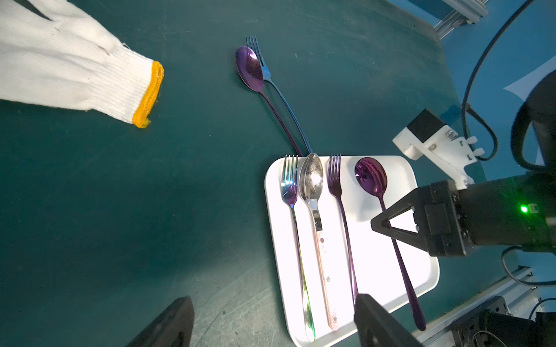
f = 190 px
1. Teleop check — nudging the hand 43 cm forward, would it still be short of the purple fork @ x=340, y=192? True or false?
False
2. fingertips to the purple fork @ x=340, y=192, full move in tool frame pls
Right by 9.6 cm, then down by 5.6 cm, then forward by 18.8 cm
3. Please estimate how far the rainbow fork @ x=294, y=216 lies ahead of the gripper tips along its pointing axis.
14.0 cm
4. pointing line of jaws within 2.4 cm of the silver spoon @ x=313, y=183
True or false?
False
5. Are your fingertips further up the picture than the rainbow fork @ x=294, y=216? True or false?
False
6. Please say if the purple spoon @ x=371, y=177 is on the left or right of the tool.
Right
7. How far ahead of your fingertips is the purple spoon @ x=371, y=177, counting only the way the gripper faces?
19.9 cm
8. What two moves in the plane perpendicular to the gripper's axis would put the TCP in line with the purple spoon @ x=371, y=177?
Right by 14.3 cm, then down by 4.0 cm
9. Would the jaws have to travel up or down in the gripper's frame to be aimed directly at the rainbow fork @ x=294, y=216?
Down
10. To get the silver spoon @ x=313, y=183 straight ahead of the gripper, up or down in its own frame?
Down
